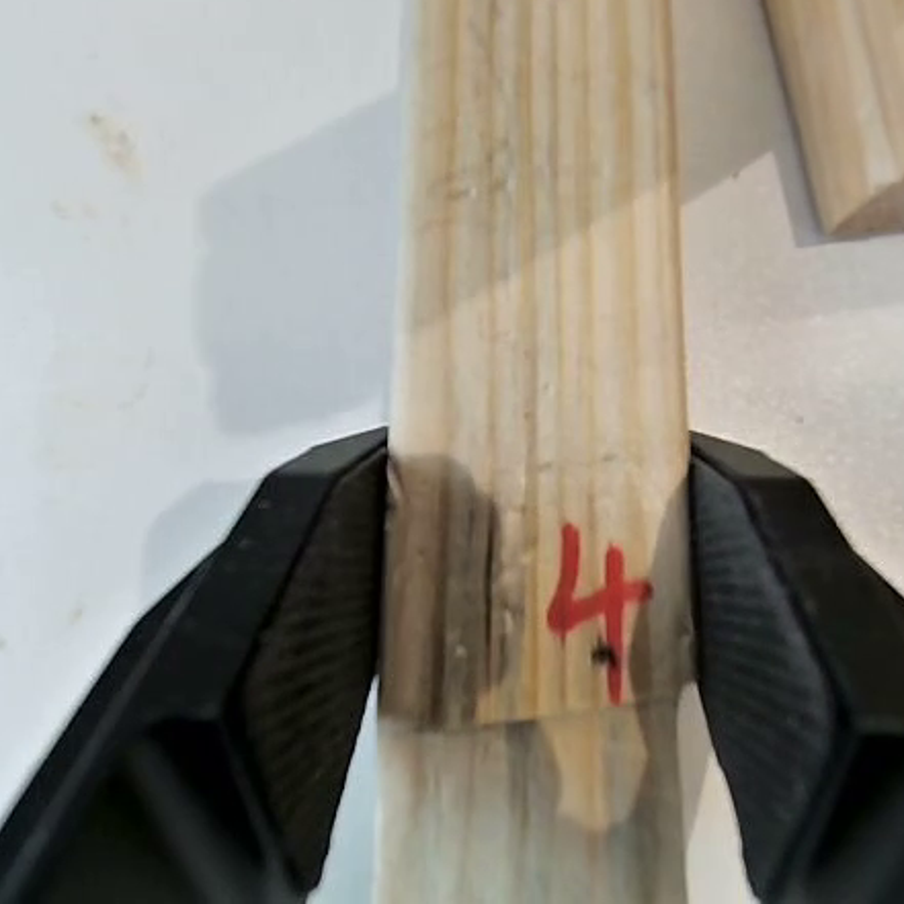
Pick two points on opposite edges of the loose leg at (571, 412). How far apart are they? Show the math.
True span: about 4.0 cm
Opposite edges: (392, 412), (685, 412)
Apparent span = 685 - 392 = 293 px
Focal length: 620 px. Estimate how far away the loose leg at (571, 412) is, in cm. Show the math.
Depth = focal length * true span / apparent span = 620 * 4.0 / 293 = 8.5 cm
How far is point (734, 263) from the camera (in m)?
0.121
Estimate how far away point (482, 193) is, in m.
0.090
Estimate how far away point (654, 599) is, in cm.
8.0
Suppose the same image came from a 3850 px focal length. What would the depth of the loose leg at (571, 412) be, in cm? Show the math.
Depth = focal length * true span / apparent span = 3850 * 4.0 / 293 = 52.6 cm
